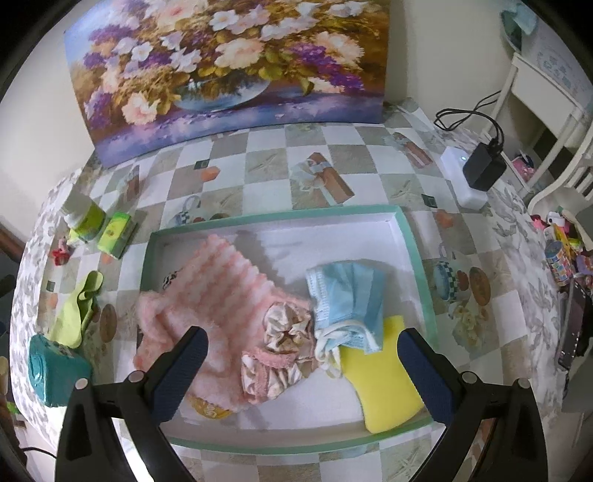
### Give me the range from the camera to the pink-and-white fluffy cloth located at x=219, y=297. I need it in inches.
The pink-and-white fluffy cloth located at x=219, y=297 sits about 8.3 inches away.

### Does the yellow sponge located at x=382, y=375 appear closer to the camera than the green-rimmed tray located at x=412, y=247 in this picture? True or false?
true

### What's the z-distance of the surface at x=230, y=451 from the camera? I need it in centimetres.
It's 14.5 centimetres away.

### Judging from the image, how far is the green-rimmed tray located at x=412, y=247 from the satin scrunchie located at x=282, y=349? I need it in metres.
I get 0.165 metres.

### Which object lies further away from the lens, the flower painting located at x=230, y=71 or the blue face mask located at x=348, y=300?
The more distant is the flower painting.

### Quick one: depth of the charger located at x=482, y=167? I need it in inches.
Its depth is about 8.7 inches.

